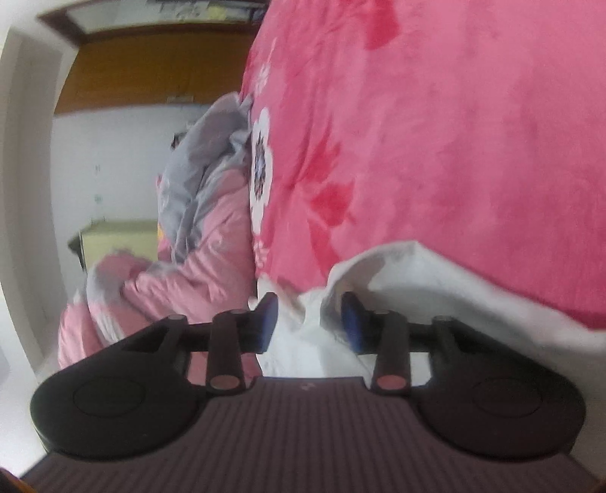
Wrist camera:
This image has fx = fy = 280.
Estimate the true distance between the spot at column 407, row 198 and the spot at column 520, row 259. Answer in centimetres.

5.9cm.

So how far away from us is the spot at column 356, row 319 in this picture? Answer in centimetres.

9.6cm.

Guess how far the spot at column 407, row 198 is from the lens. Answer in centimetres.

11.3cm.

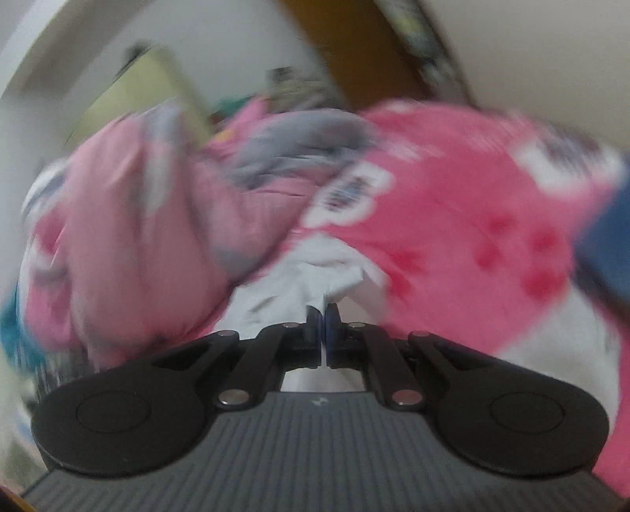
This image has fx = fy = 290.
Estimate the true distance between the spot at column 200, row 416 and the spot at column 299, row 356. Answer in centimetres.

5.0cm.

So how far away from us is the spot at column 299, row 356 in this picture? Answer in centimetres.

9.7cm.

Guess how far the spot at column 184, row 379 is from the lens. Answer in centimetres.

6.1cm.

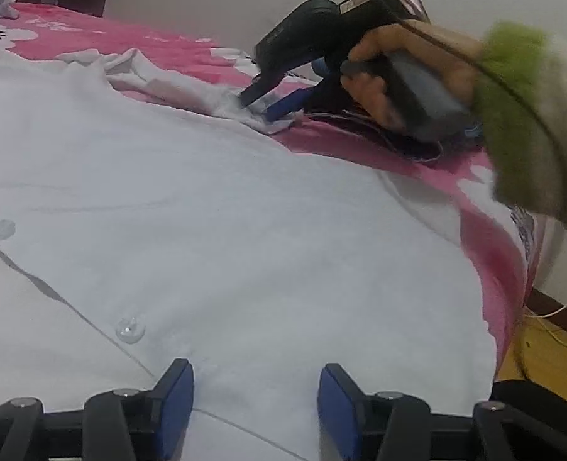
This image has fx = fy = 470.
Estimate the true distance between the spot at column 313, row 305 and the spot at column 551, row 166. Answer in centimetres.

16.8cm.

So how far away from us is the spot at column 489, row 10 in this picture? Answer in centimetres.

115.7cm.

Guess how far the spot at column 551, row 166 is from the lens. Answer in centimetres.

24.7cm.

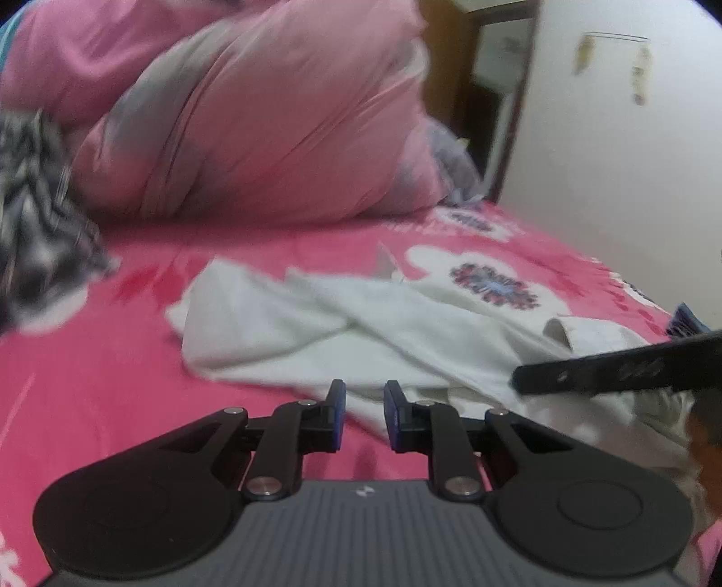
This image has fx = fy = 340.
Estimate the true distance between the spot at column 139, row 322 and the spot at column 150, row 392. Answer in centimetres.

8.8cm.

So how far away from us is the spot at column 196, row 202 in this picture? Answer in centimetres.

41.5cm.

Guess how far the spot at column 139, row 322 is from the lens. Answer in centimetres.

23.3cm.

